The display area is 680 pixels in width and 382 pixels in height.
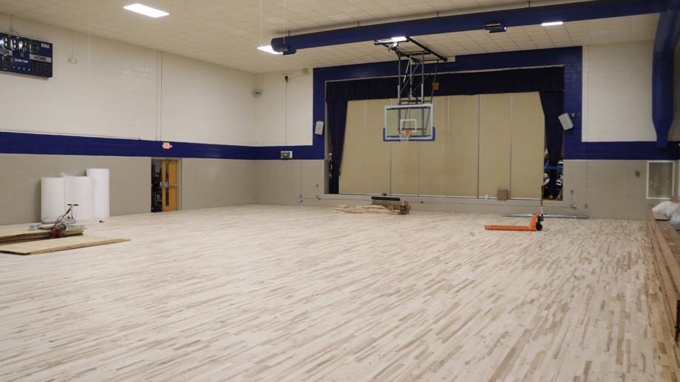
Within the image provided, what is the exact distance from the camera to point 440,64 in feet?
48.2

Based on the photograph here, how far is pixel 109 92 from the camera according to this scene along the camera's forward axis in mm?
12602

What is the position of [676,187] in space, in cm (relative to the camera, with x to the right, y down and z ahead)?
(765, -8, 1211)

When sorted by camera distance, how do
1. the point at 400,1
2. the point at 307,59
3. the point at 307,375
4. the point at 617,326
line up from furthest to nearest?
the point at 307,59, the point at 400,1, the point at 617,326, the point at 307,375

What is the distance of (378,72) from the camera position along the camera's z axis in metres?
15.5

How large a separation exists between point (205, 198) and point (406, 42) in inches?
285

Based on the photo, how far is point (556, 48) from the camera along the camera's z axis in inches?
526

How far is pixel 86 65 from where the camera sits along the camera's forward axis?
39.7 feet

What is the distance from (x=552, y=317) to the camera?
4.21 m

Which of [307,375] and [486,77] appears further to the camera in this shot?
[486,77]

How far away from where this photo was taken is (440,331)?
12.5 feet

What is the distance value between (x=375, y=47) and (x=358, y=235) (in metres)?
6.23

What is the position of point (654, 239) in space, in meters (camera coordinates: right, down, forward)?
(4.65, 0.72, 7.88)

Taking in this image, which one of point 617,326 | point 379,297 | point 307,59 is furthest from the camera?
point 307,59

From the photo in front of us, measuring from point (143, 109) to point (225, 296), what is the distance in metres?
10.0

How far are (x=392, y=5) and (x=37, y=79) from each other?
24.5ft

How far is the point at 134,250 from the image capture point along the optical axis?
24.7 feet

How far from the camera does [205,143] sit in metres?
15.5

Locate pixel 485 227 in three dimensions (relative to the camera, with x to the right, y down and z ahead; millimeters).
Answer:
(2832, 710, 10336)

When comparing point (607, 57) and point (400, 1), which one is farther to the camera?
point (607, 57)

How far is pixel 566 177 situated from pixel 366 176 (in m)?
5.68

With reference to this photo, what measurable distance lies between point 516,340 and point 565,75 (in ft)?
37.3

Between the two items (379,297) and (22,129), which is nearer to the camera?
(379,297)
